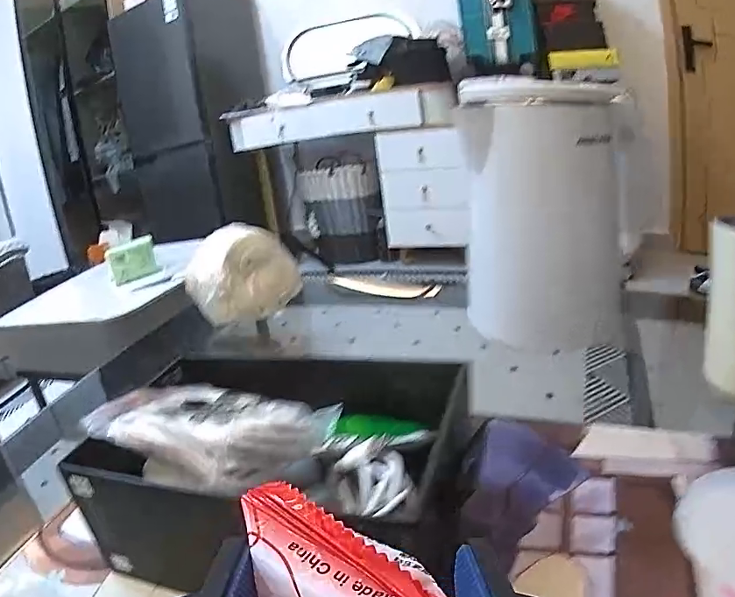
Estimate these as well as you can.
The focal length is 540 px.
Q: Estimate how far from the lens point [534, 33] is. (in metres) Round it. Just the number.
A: 1.8
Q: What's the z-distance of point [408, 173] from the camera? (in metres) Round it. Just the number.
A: 2.1
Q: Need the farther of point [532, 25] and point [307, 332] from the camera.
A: point [532, 25]
